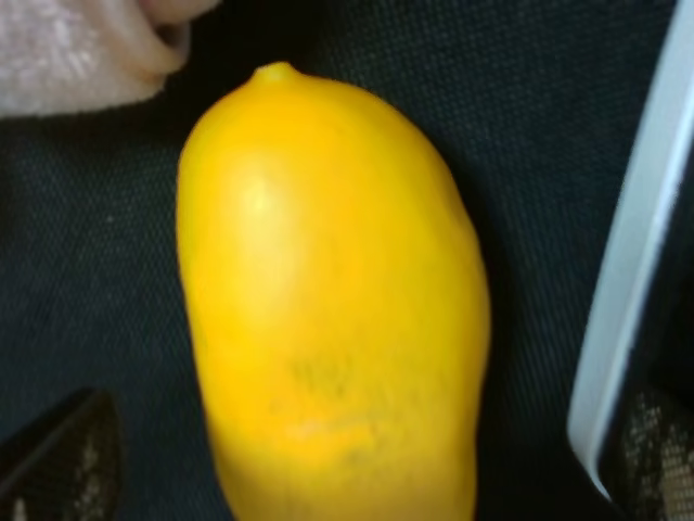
[INFO] point 662,491 depth from viewpoint: 11.6 cm
[INFO] point 478,446 z distance from camera: 18.2 cm
[INFO] point 158,176 depth value: 16.4 cm
[INFO] estimated depth of point 181,402: 18.5 cm
[INFO] 3D dist point 483,294 to point 478,446: 6.6 cm
